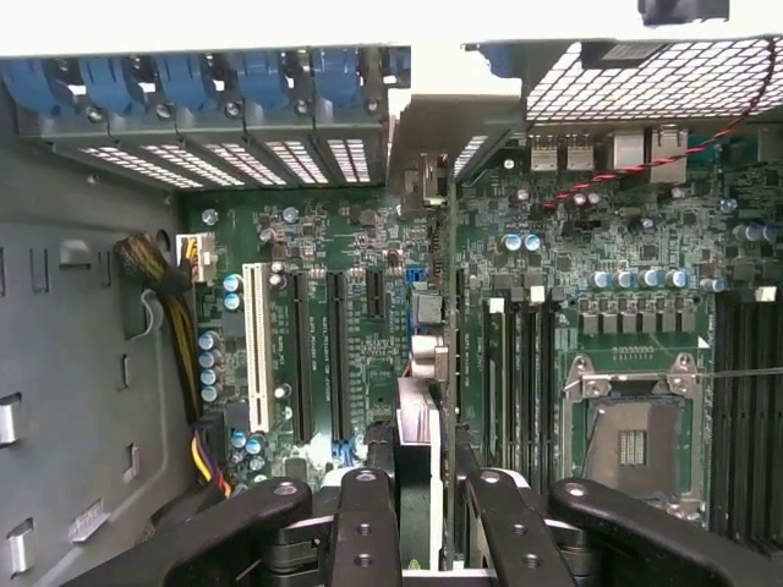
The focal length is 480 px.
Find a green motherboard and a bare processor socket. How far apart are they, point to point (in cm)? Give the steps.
Green motherboard: at (636, 307), depth ~ 25.3 cm
Bare processor socket: at (636, 440), depth ~ 25.9 cm
Offset across the image ~ 7.2 cm
Depth offset = 25.9 - 25.3 = 0.6 cm
Straight-line distance = sqrt(offset across the image**2 + depth offset**2) = sqrt(7.2**2 + 0.6**2) = 7.2 cm
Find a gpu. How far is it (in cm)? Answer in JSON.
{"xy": [422, 405], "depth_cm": 13.9}
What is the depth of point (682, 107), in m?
0.195
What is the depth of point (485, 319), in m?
0.252
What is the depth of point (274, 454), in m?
0.257
